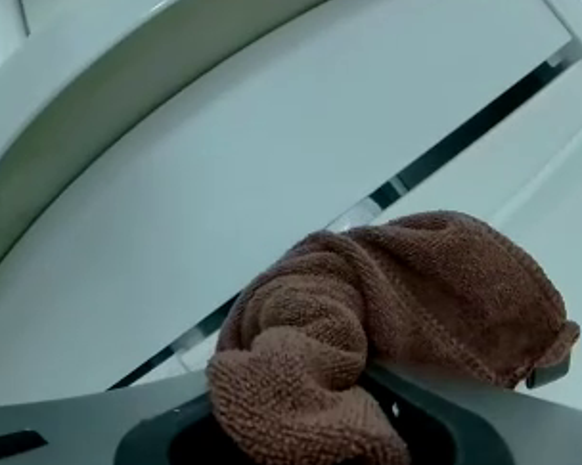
1. Give me the depth of the cabinet door panel at 267,157. Answer in cm. Return JSON.
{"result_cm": 12.1}
2. Under 5 centimeters from the camera, the surface at 542,167? Return JSON.
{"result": false}
3. Please identify which of the cloth at 387,299 and the surface at 131,274 is nearest the camera. Return JSON.
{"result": "cloth at 387,299"}
